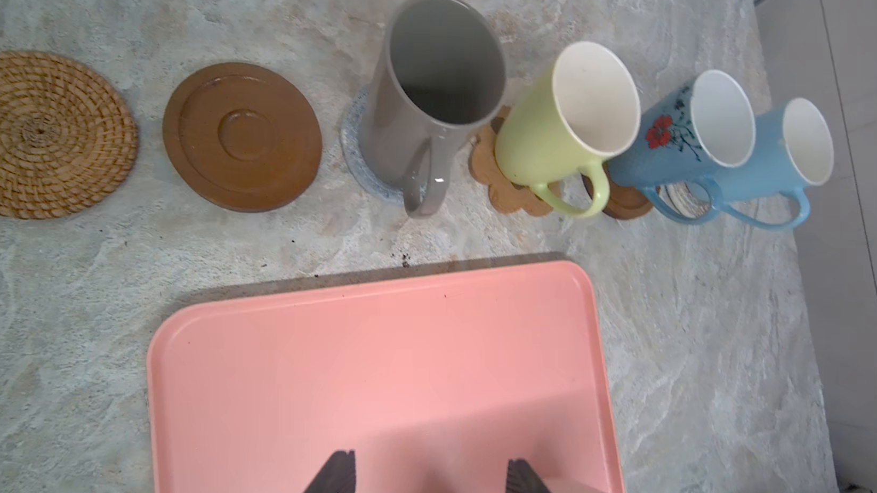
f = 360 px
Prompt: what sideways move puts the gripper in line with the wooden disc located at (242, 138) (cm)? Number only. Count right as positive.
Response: -14.4

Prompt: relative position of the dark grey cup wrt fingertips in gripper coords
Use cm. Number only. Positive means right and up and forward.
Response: 1.6, 9.7, 22.4

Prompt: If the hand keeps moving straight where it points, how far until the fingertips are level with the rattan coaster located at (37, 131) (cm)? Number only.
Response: 19.4

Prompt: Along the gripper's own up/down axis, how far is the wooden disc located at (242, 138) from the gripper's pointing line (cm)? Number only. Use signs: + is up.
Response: 4.4

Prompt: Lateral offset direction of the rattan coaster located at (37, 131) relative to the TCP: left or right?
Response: left

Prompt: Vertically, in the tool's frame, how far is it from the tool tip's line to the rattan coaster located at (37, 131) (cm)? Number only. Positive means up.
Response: 5.5

